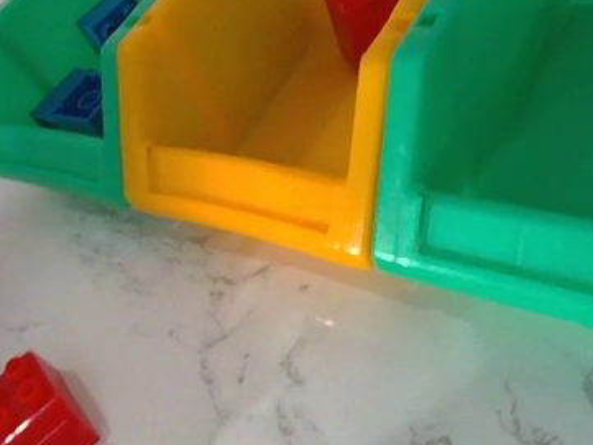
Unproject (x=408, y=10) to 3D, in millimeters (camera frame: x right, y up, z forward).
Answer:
(35, 66, 211)

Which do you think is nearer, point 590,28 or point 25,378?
point 25,378

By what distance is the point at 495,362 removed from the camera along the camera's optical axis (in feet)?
0.692

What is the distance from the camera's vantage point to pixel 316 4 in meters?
0.349

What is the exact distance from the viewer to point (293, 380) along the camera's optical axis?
232 millimetres

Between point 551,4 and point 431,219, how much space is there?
13.6cm

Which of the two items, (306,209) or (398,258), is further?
(306,209)

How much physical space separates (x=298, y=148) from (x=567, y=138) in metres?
0.114

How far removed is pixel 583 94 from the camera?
0.878ft

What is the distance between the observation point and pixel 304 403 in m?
0.224

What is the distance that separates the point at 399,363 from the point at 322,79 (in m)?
0.164

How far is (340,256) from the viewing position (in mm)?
223

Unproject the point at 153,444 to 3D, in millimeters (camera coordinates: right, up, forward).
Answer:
(-54, -83, 234)

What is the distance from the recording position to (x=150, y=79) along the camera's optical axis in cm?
26.8

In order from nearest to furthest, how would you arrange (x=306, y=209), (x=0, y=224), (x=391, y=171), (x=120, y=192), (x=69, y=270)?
1. (x=391, y=171)
2. (x=306, y=209)
3. (x=120, y=192)
4. (x=69, y=270)
5. (x=0, y=224)

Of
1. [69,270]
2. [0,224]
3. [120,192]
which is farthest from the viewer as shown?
[0,224]

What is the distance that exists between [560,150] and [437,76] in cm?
8.0

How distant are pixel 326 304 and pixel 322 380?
0.032 meters

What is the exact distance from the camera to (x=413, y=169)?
0.201 metres

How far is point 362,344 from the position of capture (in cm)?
23.2

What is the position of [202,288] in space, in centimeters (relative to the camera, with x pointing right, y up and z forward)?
(-4.0, -2.9, 27.6)

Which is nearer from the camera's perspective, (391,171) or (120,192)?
(391,171)

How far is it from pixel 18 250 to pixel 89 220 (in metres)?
0.044
